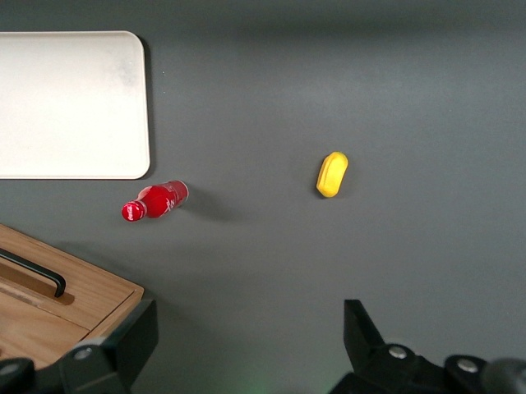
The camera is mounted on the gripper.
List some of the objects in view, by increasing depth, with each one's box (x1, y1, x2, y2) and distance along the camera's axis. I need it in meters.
red soda bottle: [122, 181, 188, 222], 0.477 m
wooden drawer box: [0, 225, 144, 369], 0.484 m
white tray: [0, 31, 150, 179], 0.589 m

